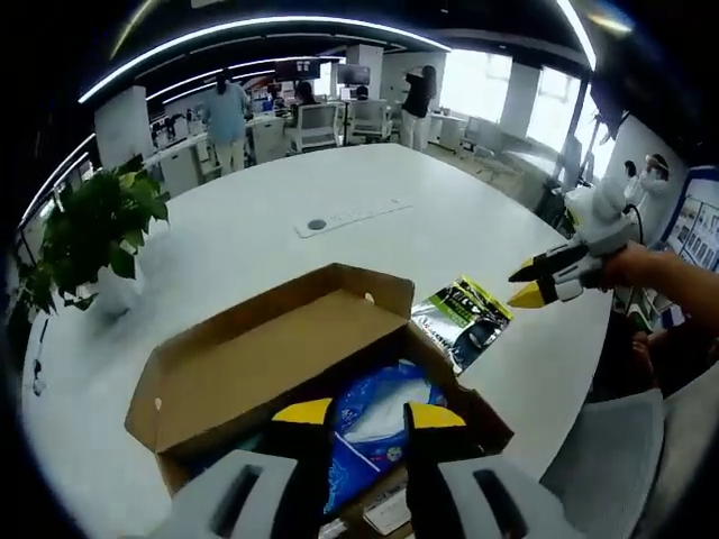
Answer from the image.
Along the camera's viewing axis, pixel column 379, row 374 is 0.222 m out.
Between pixel column 547, row 162 and pixel column 422, row 149, the nearer to the camera turns out to be pixel column 547, row 162.
In this image, the depth of pixel column 343, row 486 is roughly 0.155 m.
Measured point to point, pixel column 520, row 192 and pixel column 465, row 219 are 1.710 m apart.
